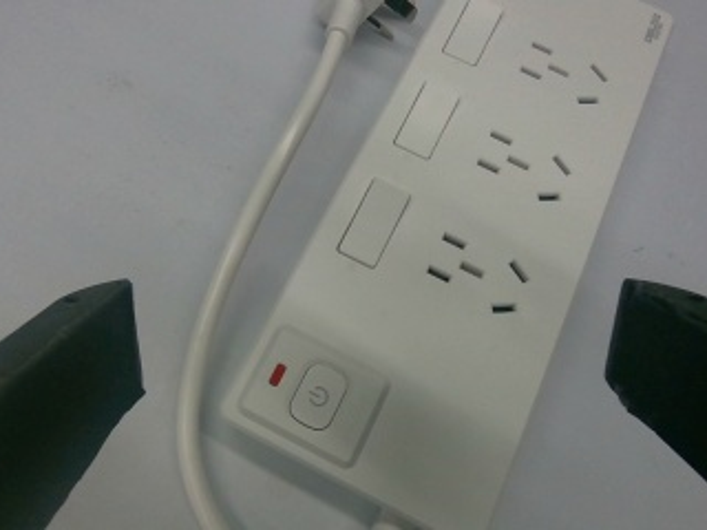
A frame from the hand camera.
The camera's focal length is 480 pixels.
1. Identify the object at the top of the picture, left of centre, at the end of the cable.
A power plug
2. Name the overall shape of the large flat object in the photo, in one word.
Rectangular
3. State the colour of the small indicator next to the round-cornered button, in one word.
Red
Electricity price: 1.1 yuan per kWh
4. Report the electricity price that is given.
1.1 yuan per kWh
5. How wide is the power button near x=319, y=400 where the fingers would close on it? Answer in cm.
1.4 cm.
